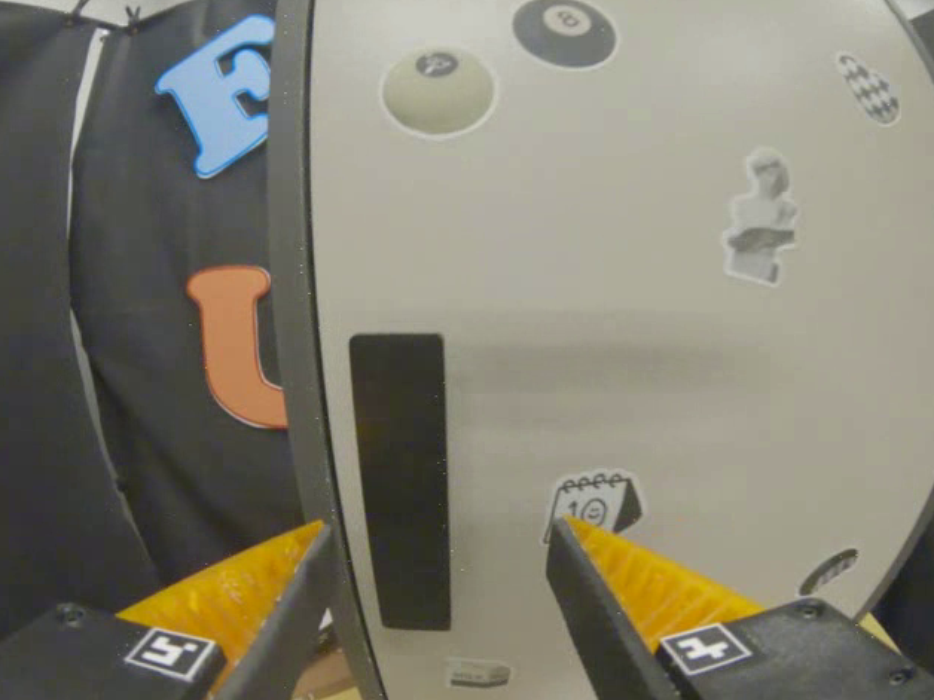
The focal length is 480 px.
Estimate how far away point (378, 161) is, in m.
0.182
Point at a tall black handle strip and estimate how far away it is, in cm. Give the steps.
Location: (402, 479)
Edge pixels: (361, 484), (448, 480)
Size in the image = sqrt((448 - 361)^2 + (484 - 480)^2) = 87 px
Real size ≈ 3.9 cm
Distance from the camera = focal length * real size / size in the image = 480 * 3.9 / 87 = 21.5 cm
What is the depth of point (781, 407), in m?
0.173
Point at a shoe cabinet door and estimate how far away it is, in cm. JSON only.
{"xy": [653, 364], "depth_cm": 17.9}
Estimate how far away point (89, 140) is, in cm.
75.6
